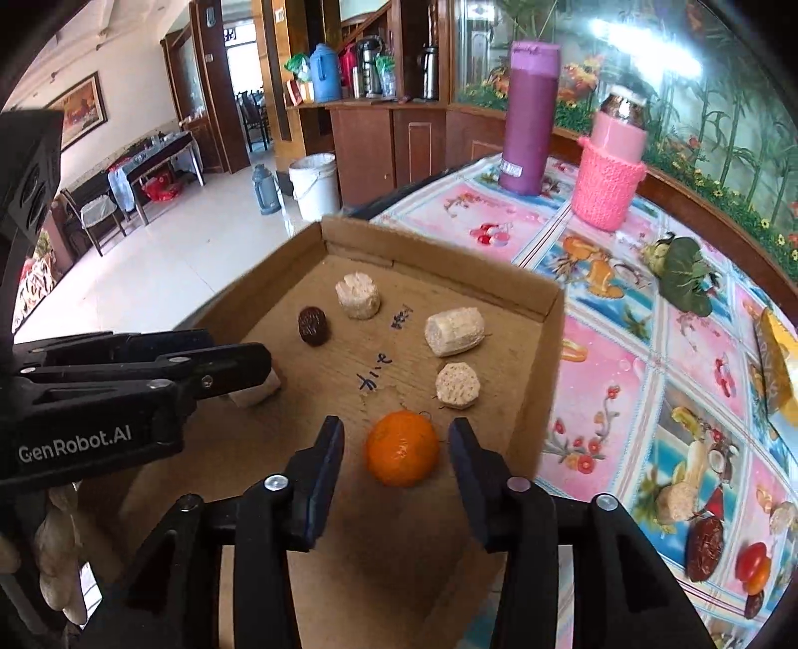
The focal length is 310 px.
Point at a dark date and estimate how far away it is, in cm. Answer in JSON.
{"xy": [313, 326], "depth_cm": 19.2}
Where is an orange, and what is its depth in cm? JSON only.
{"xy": [403, 448], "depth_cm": 11.7}
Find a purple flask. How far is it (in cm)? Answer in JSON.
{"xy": [530, 118], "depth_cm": 26.9}
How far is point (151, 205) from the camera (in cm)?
263.6
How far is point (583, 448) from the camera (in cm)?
15.1
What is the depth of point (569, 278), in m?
0.240
